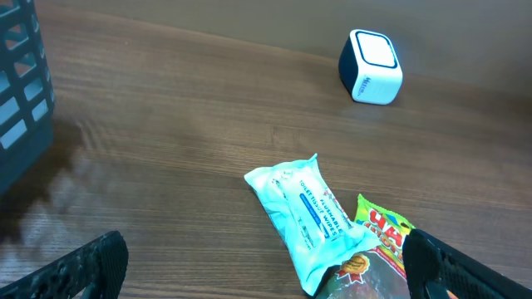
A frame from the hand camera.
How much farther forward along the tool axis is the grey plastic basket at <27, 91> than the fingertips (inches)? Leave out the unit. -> 5.6
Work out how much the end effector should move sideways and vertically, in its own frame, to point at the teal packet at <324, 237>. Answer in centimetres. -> 4.7 right, then 8.9 down
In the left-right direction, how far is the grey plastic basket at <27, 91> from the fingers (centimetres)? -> 19.4 left
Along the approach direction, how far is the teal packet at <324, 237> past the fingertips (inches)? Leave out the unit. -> 3.8
